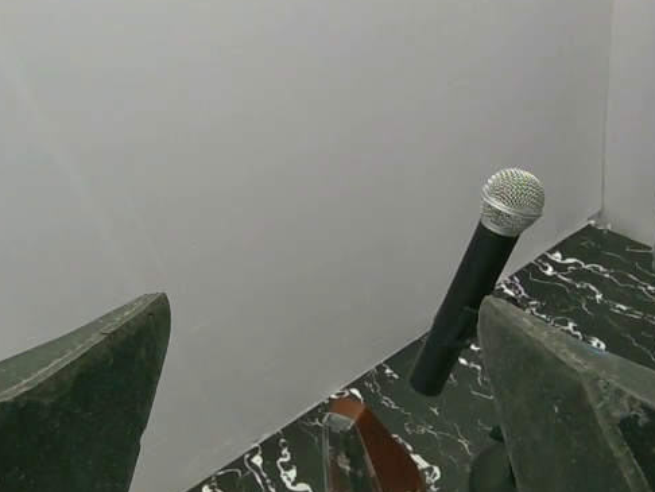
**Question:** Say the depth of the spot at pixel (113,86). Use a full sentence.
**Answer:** Looking through the camera, the spot at pixel (113,86) is about 53.1 centimetres away.

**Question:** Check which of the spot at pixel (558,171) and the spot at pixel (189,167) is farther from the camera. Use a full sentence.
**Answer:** Between the spot at pixel (189,167) and the spot at pixel (558,171), the one that lies farther from the camera is the spot at pixel (558,171).

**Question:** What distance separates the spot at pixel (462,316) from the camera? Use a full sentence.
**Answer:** Along the camera's viewing axis, the spot at pixel (462,316) is 46.8 centimetres out.

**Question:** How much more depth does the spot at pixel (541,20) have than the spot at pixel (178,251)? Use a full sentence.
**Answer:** In this image, the spot at pixel (541,20) is behind the spot at pixel (178,251) by roughly 13.6 centimetres.

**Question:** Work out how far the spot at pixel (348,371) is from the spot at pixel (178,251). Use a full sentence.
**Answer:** The vector from the spot at pixel (348,371) to the spot at pixel (178,251) has a length of 35.6 centimetres.

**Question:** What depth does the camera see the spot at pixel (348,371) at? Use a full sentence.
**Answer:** Measured from the camera, the spot at pixel (348,371) is 84.5 centimetres away.

